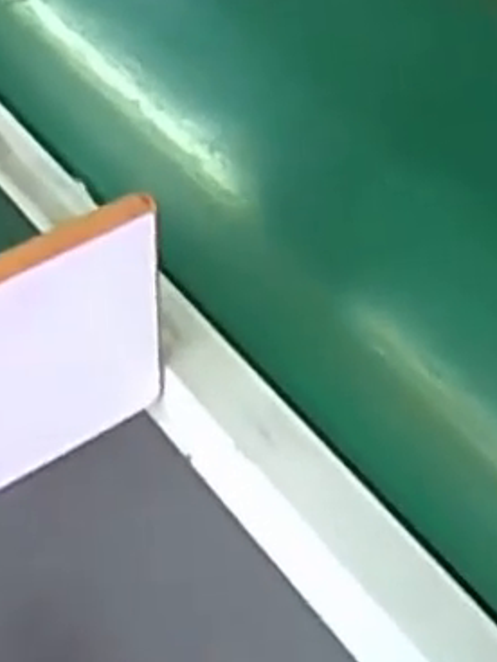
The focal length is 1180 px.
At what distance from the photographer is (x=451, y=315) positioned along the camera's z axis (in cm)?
148.8

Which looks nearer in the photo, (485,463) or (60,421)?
(60,421)

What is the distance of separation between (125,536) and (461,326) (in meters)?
0.48

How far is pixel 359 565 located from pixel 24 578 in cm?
86.1

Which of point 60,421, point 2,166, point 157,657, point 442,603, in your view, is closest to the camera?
point 442,603

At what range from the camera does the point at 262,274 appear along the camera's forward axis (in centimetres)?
156.1

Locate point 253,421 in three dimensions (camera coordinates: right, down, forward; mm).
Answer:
(2, 47, 618)

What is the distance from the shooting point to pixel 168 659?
1375 mm

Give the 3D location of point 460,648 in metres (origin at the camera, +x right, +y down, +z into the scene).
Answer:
(0.095, 0.142, 0.543)

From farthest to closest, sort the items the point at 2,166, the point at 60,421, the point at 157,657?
the point at 157,657 > the point at 2,166 > the point at 60,421

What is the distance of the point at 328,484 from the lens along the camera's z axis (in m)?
0.59

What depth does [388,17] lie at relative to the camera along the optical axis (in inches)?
54.72

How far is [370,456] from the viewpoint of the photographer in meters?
1.54

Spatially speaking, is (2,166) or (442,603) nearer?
(442,603)

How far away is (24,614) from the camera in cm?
135.9

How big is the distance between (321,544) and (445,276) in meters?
0.92

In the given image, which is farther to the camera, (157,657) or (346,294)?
(346,294)

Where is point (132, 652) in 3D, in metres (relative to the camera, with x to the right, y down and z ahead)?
(-0.133, 0.366, 1.375)

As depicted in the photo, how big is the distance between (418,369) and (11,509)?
0.52 m

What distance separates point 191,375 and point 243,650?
0.82 metres

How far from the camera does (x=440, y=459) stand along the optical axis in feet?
4.86

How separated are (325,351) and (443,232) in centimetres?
22.9

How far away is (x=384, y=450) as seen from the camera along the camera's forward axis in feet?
5.02
